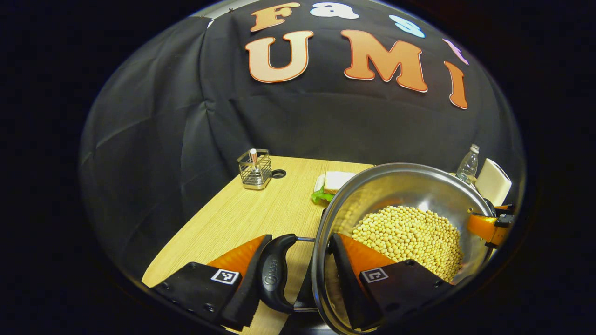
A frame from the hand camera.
Between the point at (247, 240) and the point at (336, 154), which is further from where the shot was taken? Of the point at (336, 154) and the point at (247, 240), the one sitting further away is the point at (336, 154).
Between the point at (244, 265) and the point at (367, 186), which is further from where the shot was taken? Of the point at (367, 186) and the point at (244, 265), the one sitting further away is the point at (367, 186).
Between the point at (191, 108) and the point at (200, 188), which is further from where the shot was taken? Of the point at (200, 188) and the point at (191, 108), the one sitting further away is the point at (200, 188).
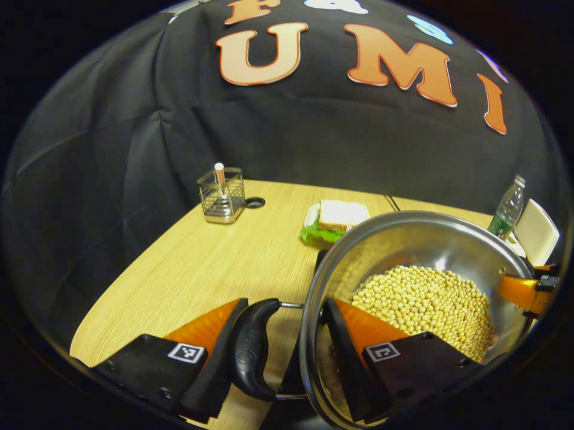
Between the point at (168, 125) and the point at (219, 285), which is further from where the shot was taken? Of the point at (219, 285) and the point at (168, 125), the one sitting further away is the point at (168, 125).
Between the point at (191, 192) and the point at (339, 274), which is further from where the shot was taken? Of the point at (339, 274) and the point at (191, 192), the one sitting further away is the point at (191, 192).
Between the point at (264, 82) and the point at (167, 199), which is further from where the shot was taken? Of the point at (167, 199) and the point at (264, 82), the one sitting further away is the point at (167, 199).
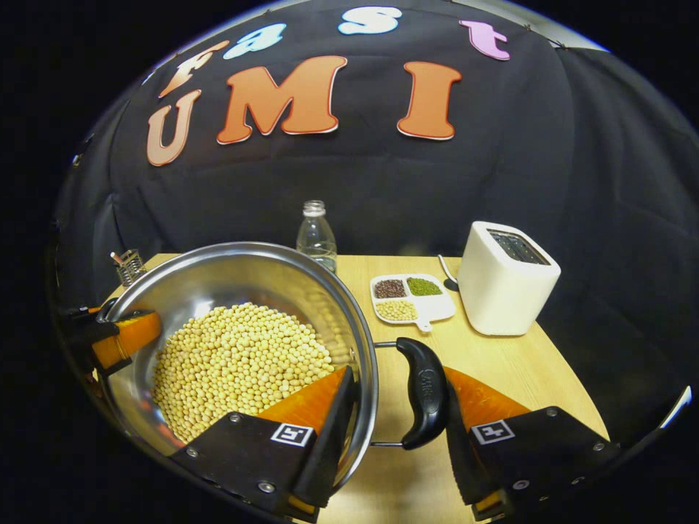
Between the point at (439, 116) and the point at (211, 352), which is further from where the shot was taken? Of the point at (211, 352) and the point at (439, 116), the one sitting further away is the point at (439, 116).
Between the point at (412, 132) and the point at (228, 344), which is further from where the shot was taken? Of the point at (228, 344) and the point at (412, 132), the one sitting further away is the point at (412, 132).
Between the point at (460, 202) and the point at (281, 332), which is further from where the shot was taken? Of the point at (281, 332) and the point at (460, 202), the one sitting further away is the point at (460, 202).
